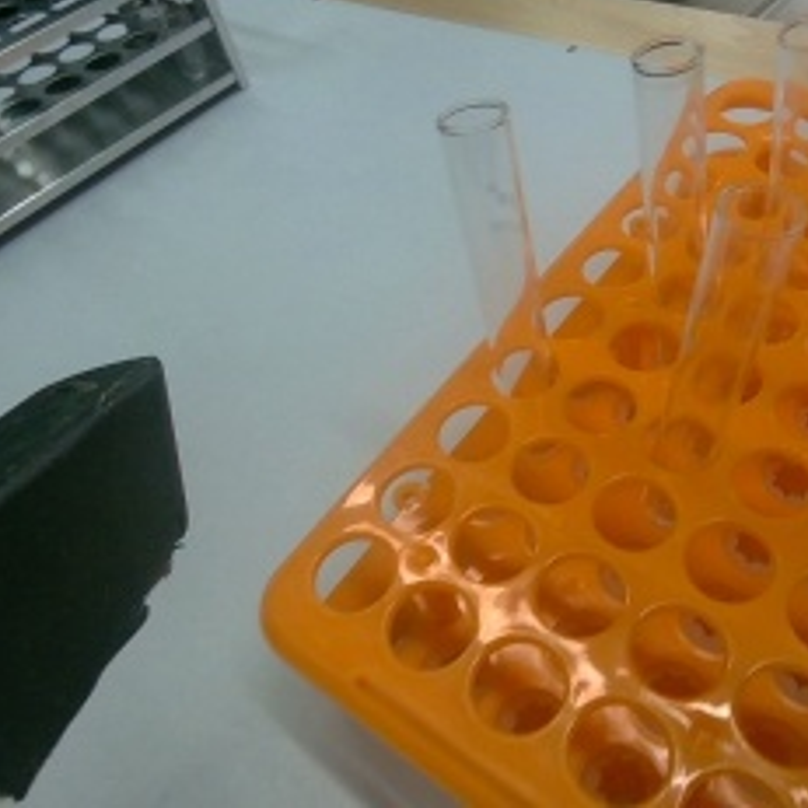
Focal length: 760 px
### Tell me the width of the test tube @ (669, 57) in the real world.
Close to 0.6 in.

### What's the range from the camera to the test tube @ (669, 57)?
Somewhere near 6.3 in.

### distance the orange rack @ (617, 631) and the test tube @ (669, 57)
Just about 4.7 in.

